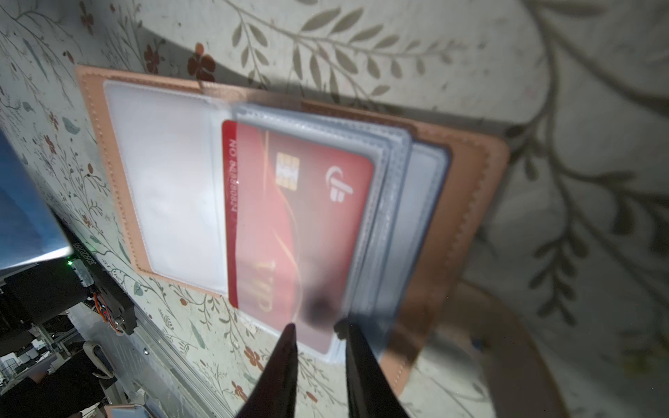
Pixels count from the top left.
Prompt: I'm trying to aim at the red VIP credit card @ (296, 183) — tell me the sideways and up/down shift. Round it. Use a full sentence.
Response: Lining up the fingers on the red VIP credit card means moving them 1cm left and 6cm up.

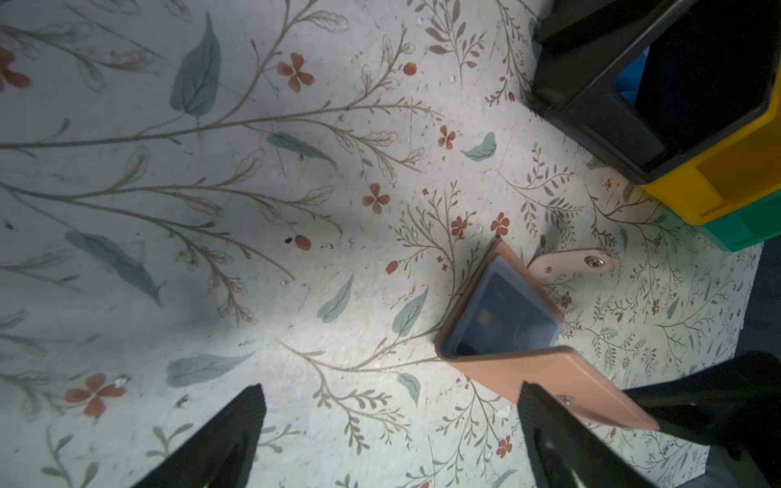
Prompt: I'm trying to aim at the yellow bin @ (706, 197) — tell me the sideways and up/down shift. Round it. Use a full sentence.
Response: Lining up the fingers on the yellow bin means moving them 27cm right and 2cm up.

